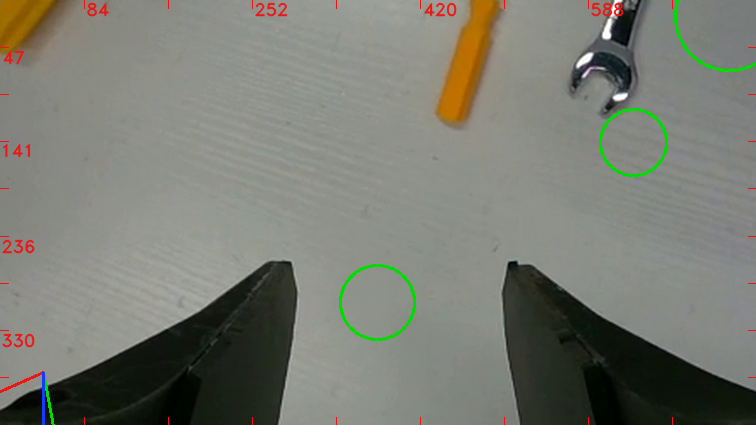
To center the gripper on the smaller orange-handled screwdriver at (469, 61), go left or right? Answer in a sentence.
That's right.
